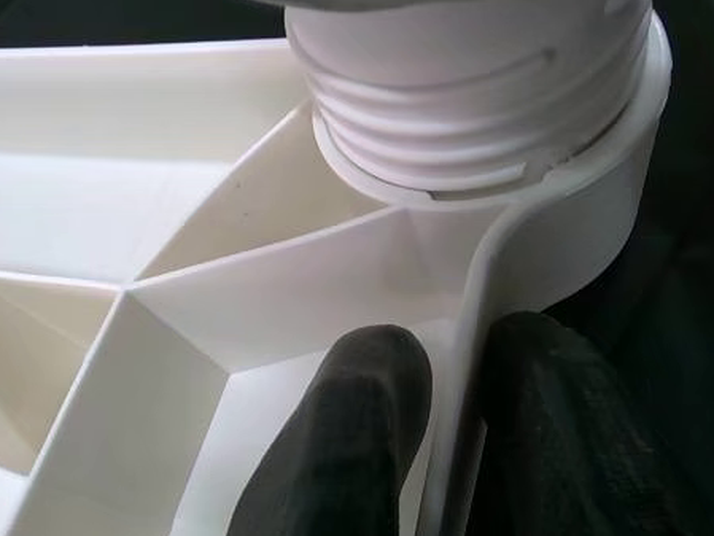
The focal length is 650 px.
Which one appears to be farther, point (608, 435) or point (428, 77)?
point (428, 77)

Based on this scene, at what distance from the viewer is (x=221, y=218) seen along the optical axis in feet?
0.424

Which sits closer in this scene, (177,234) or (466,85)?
(466,85)

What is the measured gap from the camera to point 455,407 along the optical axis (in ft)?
0.276

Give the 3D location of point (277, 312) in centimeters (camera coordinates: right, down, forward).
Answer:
(-1.5, 0.9, 12.6)

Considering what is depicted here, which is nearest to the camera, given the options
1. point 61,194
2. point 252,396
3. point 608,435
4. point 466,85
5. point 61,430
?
point 608,435

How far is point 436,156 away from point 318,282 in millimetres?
35

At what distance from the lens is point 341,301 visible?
12.1 cm

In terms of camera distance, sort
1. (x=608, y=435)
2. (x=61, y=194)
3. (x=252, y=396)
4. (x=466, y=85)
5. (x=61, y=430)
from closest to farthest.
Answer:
(x=608, y=435), (x=466, y=85), (x=61, y=430), (x=252, y=396), (x=61, y=194)

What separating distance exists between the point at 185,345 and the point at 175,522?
3.6cm

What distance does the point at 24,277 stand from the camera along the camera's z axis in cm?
14.2

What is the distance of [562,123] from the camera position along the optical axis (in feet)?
0.288

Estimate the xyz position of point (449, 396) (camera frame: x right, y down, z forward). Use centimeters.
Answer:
(1.2, 1.7, 8.6)

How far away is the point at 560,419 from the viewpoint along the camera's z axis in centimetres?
6.6

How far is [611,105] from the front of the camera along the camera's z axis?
0.090m

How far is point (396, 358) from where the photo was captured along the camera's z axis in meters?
0.082

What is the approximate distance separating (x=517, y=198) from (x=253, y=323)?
0.060 m

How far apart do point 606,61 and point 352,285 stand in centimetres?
5.6

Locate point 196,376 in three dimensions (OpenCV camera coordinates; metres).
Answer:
(-0.034, 0.023, 0.138)

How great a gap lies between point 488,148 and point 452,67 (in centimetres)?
1.5

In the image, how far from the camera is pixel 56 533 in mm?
107

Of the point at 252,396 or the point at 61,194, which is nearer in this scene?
the point at 252,396

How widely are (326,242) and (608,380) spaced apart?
0.051 m
